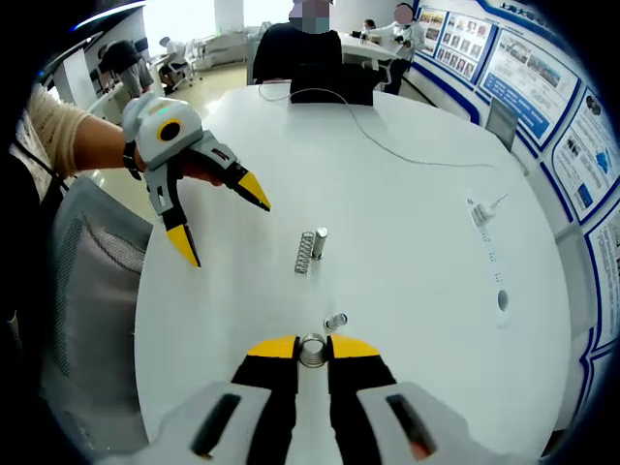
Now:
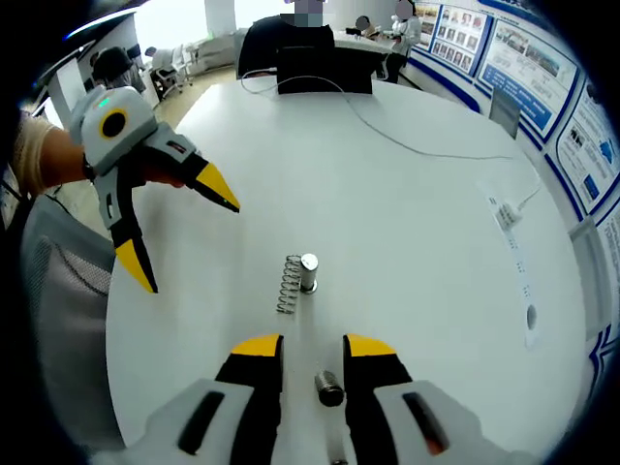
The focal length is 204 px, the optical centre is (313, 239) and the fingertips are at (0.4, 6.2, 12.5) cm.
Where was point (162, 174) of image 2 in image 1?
[202, 173]
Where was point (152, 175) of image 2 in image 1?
[192, 172]
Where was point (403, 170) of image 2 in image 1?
[394, 175]
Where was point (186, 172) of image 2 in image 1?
[229, 177]
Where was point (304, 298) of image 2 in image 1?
[314, 263]
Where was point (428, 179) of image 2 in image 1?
[414, 183]
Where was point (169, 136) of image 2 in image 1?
[213, 144]
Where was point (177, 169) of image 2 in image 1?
[221, 172]
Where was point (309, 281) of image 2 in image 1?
[318, 250]
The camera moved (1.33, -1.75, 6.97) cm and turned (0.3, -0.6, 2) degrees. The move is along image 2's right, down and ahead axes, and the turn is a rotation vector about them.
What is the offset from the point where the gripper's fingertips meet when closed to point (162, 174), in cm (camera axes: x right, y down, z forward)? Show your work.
Match in image 1: (202, 173)
Lens distortion: too large to triangulate
Depth ≈ 16.4 cm
Right of the camera ≈ -16.0 cm
Down from the camera ≈ -6.8 cm
Offset = (right, down, depth) - fingertips = (-16.0, -6.8, 16.4) - (0.4, 6.2, 12.5) = (-16.4, -13.0, 3.9) cm
Between the fingers? no
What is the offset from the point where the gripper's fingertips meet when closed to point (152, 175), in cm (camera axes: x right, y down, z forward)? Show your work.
Match in image 1: (192, 172)
Lens distortion: too large to triangulate
Depth ≈ 16.5 cm
Right of the camera ≈ -17.8 cm
Down from the camera ≈ -7.0 cm
Offset = (right, down, depth) - fingertips = (-17.8, -7.0, 16.5) - (0.4, 6.2, 12.5) = (-18.2, -13.2, 4.0) cm
Between the fingers? no
